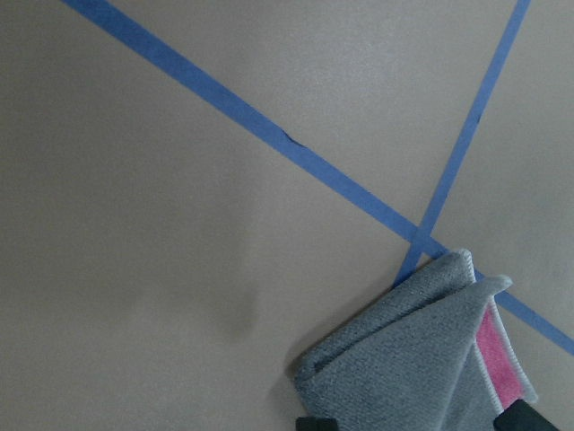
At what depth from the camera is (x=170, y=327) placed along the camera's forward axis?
7.13 inches

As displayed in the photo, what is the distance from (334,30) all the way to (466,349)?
18.9 cm

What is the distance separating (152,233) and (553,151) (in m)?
0.272

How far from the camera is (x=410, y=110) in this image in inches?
9.03

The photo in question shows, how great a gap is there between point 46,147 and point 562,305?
13.51 inches

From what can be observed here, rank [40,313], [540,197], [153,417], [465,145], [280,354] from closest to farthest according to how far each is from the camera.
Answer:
[40,313] < [153,417] < [280,354] < [465,145] < [540,197]

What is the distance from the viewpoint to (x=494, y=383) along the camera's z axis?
261mm

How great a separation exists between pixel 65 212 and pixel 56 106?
0.130 ft

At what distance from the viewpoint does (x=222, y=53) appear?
0.594 feet

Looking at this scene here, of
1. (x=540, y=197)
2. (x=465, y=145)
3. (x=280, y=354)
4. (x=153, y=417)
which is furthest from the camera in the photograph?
(x=540, y=197)

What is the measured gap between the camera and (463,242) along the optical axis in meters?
0.256

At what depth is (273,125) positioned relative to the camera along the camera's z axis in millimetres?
194

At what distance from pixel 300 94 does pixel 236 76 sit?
1.29 inches

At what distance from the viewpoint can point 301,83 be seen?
0.652 feet

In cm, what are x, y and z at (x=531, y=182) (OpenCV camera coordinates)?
(16.5, -2.3, 28.0)

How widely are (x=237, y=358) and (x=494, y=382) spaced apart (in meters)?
0.171

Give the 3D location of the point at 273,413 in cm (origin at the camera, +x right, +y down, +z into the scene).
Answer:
(-0.7, 9.7, 20.6)

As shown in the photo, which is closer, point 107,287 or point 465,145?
point 107,287

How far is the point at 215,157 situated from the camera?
0.183 metres

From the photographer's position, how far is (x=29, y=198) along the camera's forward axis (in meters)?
0.154

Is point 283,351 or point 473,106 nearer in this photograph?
point 283,351

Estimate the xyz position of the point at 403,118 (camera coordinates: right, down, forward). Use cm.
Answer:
(6.3, -5.4, 22.8)

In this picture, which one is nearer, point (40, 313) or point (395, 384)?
point (40, 313)
